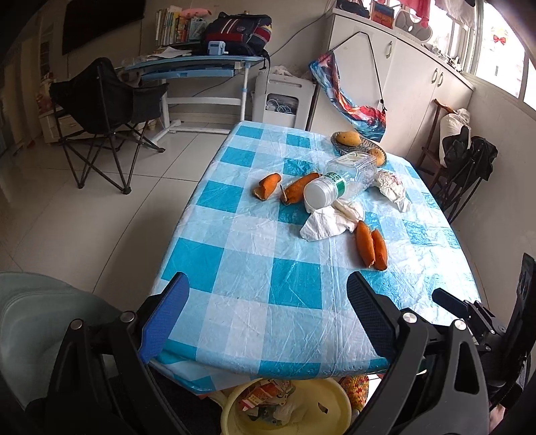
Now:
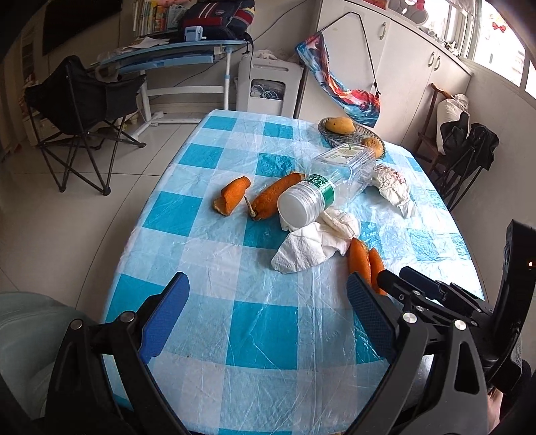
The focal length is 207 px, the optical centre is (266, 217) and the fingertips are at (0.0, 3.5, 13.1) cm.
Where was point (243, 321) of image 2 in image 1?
[280, 272]
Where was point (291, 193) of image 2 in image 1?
[315, 183]
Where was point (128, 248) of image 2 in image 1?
[184, 219]
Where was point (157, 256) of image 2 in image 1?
[210, 225]
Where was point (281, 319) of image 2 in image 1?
[308, 272]
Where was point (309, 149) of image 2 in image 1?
[324, 157]
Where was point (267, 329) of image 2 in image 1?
[298, 278]
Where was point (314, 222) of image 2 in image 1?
[330, 206]
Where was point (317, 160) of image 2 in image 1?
[331, 162]
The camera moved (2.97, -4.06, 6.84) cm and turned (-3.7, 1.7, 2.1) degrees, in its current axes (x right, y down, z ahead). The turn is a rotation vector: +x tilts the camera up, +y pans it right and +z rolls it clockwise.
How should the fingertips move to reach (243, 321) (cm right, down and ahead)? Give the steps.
Match in image 1: (280, 272)
Lens distortion: too large to triangulate
Depth by eye ~ 15.3 cm
Right of the camera ~ -1.9 cm
Down from the camera ~ 8.5 cm
Offset = (right, down, depth) - fingertips = (-1.9, 8.5, 15.3) - (0.0, 3.5, 13.1) = (-1.9, 5.0, 2.2) cm
Would the fingertips close on that exact spot? no
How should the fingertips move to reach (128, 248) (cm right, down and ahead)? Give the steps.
Match in image 1: (184, 219)
Lens distortion: too large to triangulate
Depth by eye ~ 17.5 cm
Right of the camera ~ -14.1 cm
Down from the camera ~ 3.1 cm
Offset = (right, down, depth) - fingertips = (-14.1, 3.1, 17.5) - (0.0, 3.5, 13.1) = (-14.1, -0.4, 4.4) cm
Would the fingertips close on that exact spot? no
